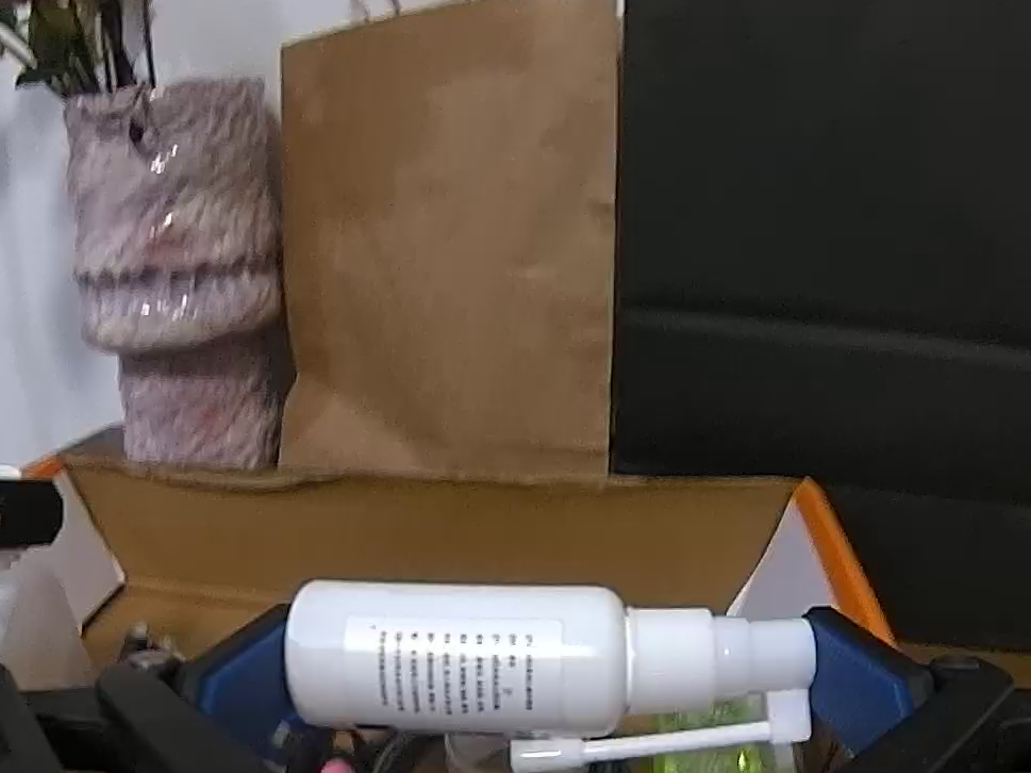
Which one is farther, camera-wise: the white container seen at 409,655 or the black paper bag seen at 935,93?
the black paper bag
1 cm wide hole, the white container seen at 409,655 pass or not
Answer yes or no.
no
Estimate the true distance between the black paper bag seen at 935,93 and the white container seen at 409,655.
25.4 cm
